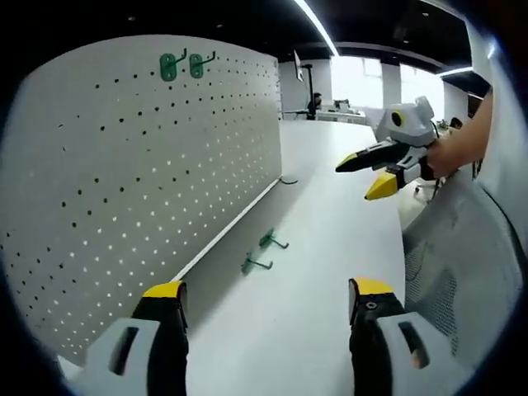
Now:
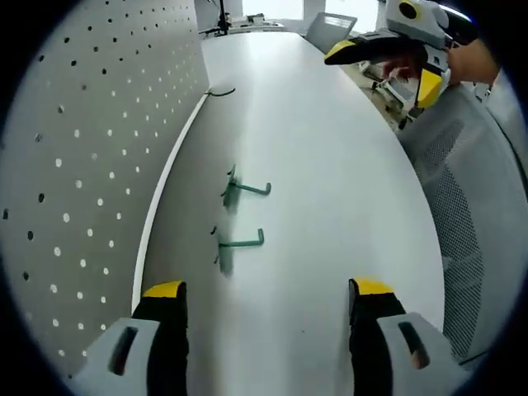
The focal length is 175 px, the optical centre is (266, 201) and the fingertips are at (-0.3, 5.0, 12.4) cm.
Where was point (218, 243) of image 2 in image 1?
[247, 259]
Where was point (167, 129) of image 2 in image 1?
[230, 198]
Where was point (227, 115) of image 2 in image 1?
[283, 201]
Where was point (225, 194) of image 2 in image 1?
[262, 240]
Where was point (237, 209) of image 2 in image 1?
[265, 249]
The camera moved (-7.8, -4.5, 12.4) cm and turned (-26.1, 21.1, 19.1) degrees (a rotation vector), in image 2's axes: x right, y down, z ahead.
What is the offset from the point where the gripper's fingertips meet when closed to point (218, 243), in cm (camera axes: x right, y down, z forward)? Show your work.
Match in image 1: (247, 259)
Lens distortion: small
With the camera's turn undone = (247, 259) rotated by (26.1, -21.1, -19.1) degrees = (187, 194)
Disparity in y = 194 - 243 = -49 px
Pixels from centre = 194 - 201 = -7 px
Depth = (focal length * move down - pixels from centre * move ahead) / disparity = (175 * (-4.5) - (-7) * 12.4) / (-49) = (-787.5 - (-86.8)) / (-49) = -700.7 / (-49) = 14.3 cm
Right of the camera ≈ -4.1 cm
Down from the camera ≈ 3.6 cm
Offset = (right, down, depth) - fingertips = (-4.1, 3.6, 14.3) - (-0.3, 5.0, 12.4) = (-3.8, -1.4, 1.9) cm
Between the fingers? no
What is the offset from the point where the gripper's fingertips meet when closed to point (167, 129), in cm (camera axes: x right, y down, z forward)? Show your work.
Match in image 1: (230, 198)
Lens distortion: too large to triangulate
Depth by eye ≈ 18.5 cm
Right of the camera ≈ -12.7 cm
Down from the camera ≈ -9.3 cm
Offset = (right, down, depth) - fingertips = (-12.7, -9.3, 18.5) - (-0.3, 5.0, 12.4) = (-12.4, -14.3, 6.1) cm
Between the fingers? no
